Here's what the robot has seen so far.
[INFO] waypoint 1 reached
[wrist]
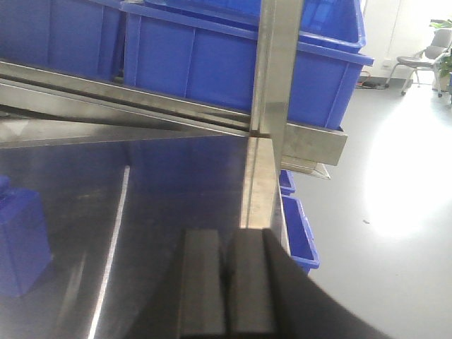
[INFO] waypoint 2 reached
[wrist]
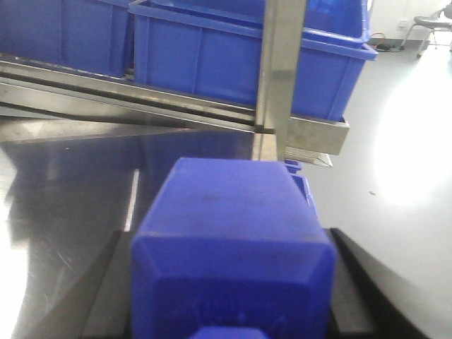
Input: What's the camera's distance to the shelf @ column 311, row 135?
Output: About 717 mm.
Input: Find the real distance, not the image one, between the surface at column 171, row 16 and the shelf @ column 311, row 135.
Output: About 358 mm.
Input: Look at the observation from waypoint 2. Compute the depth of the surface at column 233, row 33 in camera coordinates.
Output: About 664 mm.
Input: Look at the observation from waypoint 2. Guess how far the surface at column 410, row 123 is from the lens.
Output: About 2688 mm.
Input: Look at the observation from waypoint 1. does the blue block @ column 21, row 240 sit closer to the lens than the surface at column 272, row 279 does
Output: No.
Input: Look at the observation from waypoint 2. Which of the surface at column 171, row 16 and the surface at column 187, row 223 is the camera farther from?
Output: The surface at column 171, row 16.
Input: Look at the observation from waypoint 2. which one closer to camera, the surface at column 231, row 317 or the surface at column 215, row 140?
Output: The surface at column 231, row 317.
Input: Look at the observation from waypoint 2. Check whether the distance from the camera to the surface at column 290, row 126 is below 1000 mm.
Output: Yes.
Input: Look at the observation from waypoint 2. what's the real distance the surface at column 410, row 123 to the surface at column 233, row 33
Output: About 2459 mm.
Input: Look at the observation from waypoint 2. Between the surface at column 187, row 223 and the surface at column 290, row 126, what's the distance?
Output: About 654 mm.
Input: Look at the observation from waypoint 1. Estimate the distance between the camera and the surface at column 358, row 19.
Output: About 709 mm.
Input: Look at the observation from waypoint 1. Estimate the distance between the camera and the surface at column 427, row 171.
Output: About 2442 mm.
